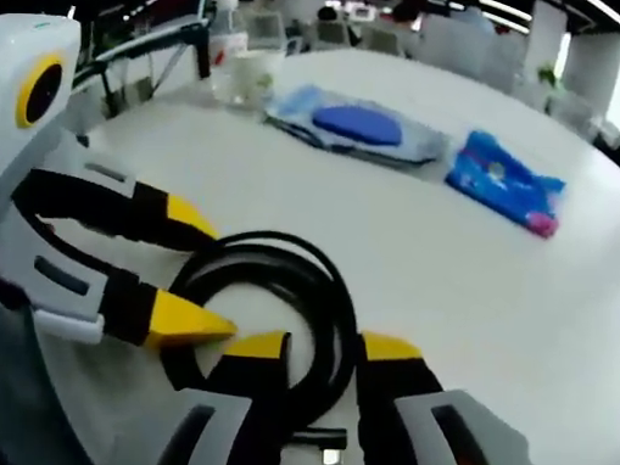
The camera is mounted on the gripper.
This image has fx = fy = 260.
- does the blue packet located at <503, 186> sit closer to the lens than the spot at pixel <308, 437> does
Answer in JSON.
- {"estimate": false}
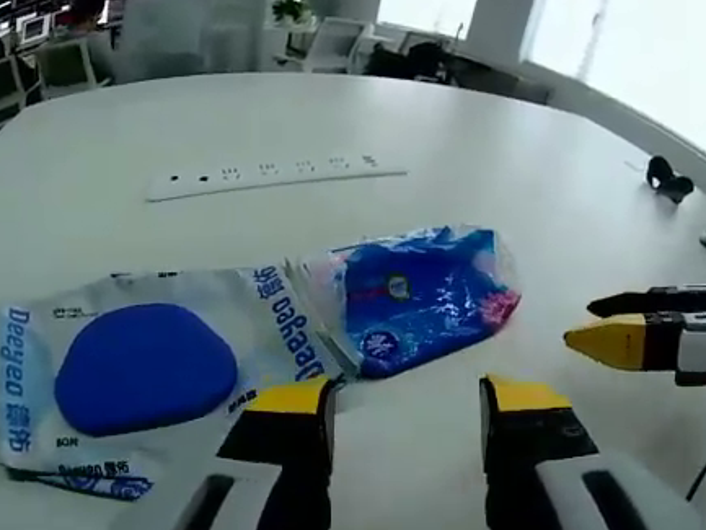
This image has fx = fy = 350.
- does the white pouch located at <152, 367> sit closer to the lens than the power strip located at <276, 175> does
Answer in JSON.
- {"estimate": true}
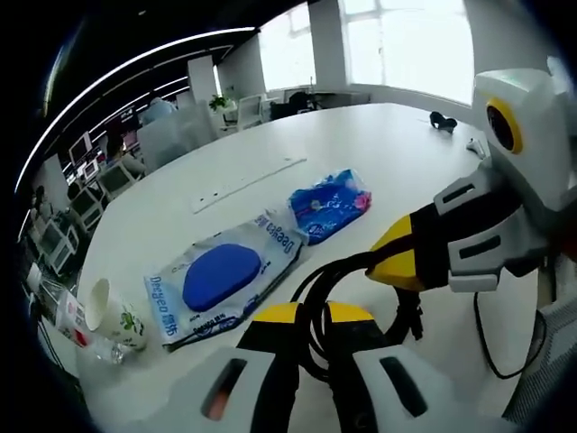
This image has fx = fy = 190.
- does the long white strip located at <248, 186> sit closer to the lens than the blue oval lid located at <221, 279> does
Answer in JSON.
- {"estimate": false}
